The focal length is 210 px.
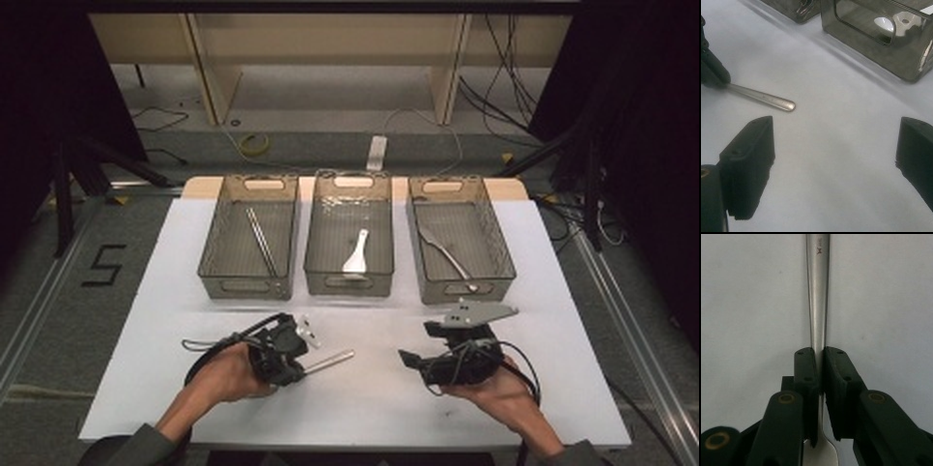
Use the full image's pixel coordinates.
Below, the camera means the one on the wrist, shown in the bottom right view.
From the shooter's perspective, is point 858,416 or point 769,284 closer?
point 858,416

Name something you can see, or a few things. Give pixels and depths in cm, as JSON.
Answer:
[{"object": "metal fork", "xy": [818, 296], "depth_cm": 10.5}]

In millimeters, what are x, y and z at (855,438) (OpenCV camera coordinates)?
(13, 31, 74)

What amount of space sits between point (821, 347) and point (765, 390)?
0.125 feet

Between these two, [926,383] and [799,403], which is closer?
[799,403]

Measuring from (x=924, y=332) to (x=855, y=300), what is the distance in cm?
4.1

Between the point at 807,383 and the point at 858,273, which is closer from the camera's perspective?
the point at 807,383

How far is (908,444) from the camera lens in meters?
0.050

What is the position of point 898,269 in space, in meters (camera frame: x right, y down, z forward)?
(0.044, -0.043, 0.116)

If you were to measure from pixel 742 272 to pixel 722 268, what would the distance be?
11mm

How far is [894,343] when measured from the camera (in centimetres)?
11.5

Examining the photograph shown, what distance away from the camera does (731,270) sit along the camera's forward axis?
10.9 cm

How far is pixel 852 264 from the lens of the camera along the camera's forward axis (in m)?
0.114

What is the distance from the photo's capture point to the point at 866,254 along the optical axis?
0.376ft

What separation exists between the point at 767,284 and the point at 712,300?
31 millimetres

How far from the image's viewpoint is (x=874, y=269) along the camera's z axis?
115 mm

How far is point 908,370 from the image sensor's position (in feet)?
0.377

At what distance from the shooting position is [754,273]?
0.361 feet
